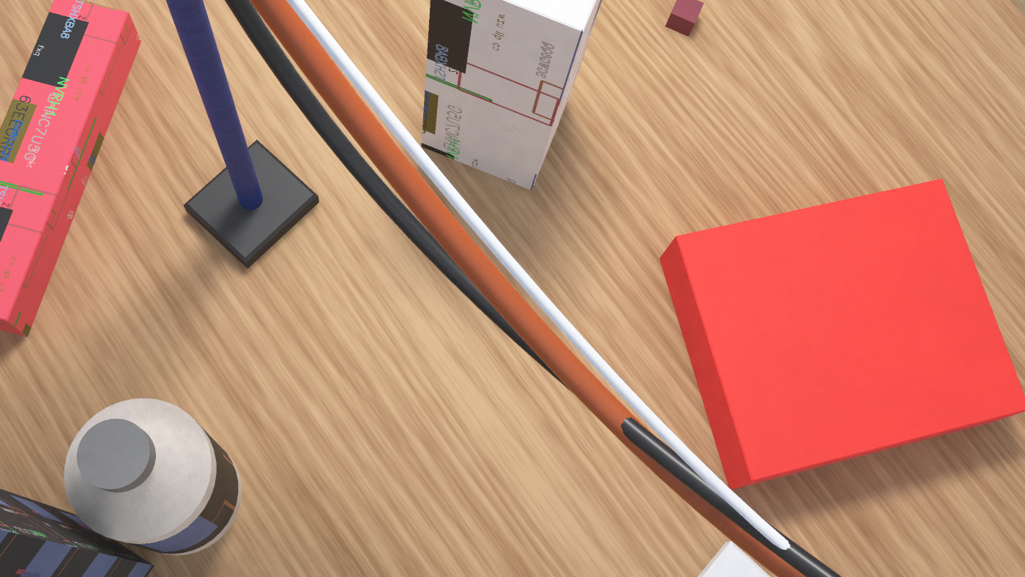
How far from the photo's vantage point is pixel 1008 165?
0.74 metres

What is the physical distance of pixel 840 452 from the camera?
62.6 cm

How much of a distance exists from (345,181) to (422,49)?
10.4cm

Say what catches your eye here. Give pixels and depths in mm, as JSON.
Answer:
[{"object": "bottle", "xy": [151, 478], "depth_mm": 490}, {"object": "block", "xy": [684, 16], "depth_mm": 727}]

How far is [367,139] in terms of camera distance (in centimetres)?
40.2

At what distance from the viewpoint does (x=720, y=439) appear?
25.77 inches

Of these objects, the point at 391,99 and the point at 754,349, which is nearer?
the point at 754,349

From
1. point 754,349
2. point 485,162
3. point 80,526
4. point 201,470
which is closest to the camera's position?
point 201,470

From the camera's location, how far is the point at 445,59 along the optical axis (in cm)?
58.3

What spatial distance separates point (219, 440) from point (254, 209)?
0.14m

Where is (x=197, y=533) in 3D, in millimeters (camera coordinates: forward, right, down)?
(560, -159, 123)

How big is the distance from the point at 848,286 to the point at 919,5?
24.0 cm

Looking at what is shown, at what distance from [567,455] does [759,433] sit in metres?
0.11

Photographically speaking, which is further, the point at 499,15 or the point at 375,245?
the point at 375,245

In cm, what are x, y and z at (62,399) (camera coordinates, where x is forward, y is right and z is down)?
(63.3, -25.6, 6.3)

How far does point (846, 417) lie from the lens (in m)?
0.63

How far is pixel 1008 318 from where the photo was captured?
2.324ft

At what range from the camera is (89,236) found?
0.66 m
